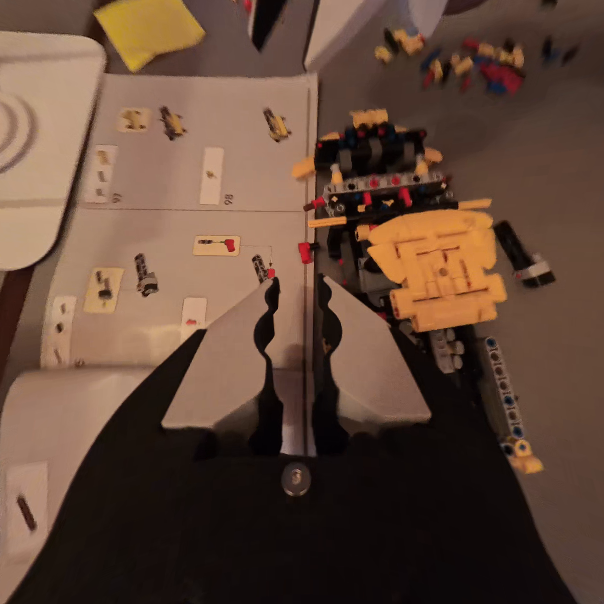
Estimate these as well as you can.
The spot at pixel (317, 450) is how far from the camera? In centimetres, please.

The camera is 16.8 centimetres from the spot at pixel (317, 450).

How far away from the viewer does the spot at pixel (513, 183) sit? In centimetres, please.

It's about 21.2 centimetres away.

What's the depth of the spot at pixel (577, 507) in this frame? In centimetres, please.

16.7 centimetres.

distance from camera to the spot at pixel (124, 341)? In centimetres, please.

About 17.9 centimetres.

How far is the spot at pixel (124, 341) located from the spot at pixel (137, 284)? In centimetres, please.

Approximately 4.2 centimetres.

